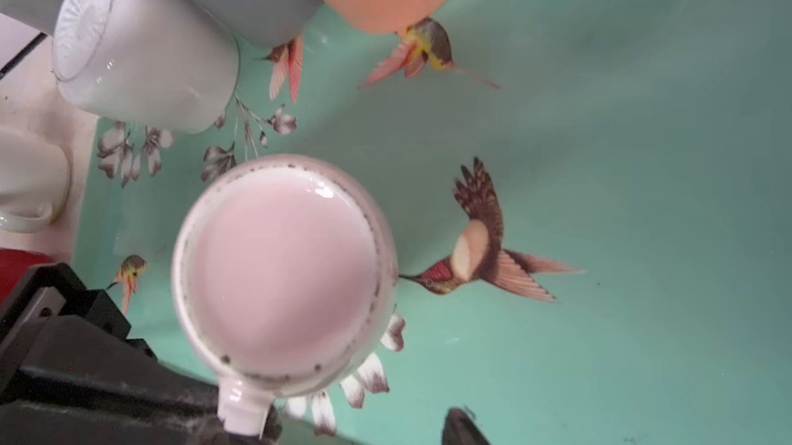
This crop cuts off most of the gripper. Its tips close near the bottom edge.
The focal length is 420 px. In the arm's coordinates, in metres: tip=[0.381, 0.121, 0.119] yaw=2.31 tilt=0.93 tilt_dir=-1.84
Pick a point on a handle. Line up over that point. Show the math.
Handle: at (19, 224)
Going straight down, the gripper lands at: (481, 389)
Gap right in the image ≈ -0.388 m
Gap up in the image ≈ 0.104 m
Image right, in the arm's axes = (cos(yaw), sin(yaw)) = (cos(2.31), sin(2.31)) = (-0.674, 0.739)
Image up, in the arm's axes = (-sin(yaw), cos(yaw)) = (-0.739, -0.674)
Move = gap right * image right + gap up * image up = -0.388 * (-0.674, 0.739) + 0.104 * (-0.739, -0.674) = (0.185, -0.357) m
Goal = tip + move = (0.381, 0.121) + (0.185, -0.357) = (0.566, -0.236) m
Length of the move = sqrt(0.185^2 + (-0.357)^2) = 0.402 m
Lined up before the move (within 0.02 m)? 0.402 >= 0.02, so no
